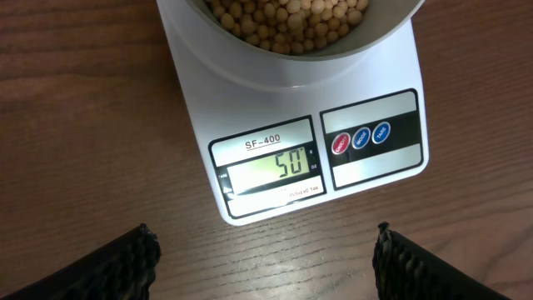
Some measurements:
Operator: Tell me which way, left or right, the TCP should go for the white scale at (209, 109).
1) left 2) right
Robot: 1)
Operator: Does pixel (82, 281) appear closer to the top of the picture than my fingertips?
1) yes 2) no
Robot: 2)
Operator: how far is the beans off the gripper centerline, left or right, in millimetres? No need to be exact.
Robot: 12 mm to the right.
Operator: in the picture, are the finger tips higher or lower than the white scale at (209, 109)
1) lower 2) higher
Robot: 1)
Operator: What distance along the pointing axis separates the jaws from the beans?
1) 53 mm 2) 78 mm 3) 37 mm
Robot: 2)
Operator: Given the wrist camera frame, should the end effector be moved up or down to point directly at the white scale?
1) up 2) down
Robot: 1)
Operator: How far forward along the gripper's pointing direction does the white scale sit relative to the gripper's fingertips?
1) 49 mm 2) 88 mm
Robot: 2)
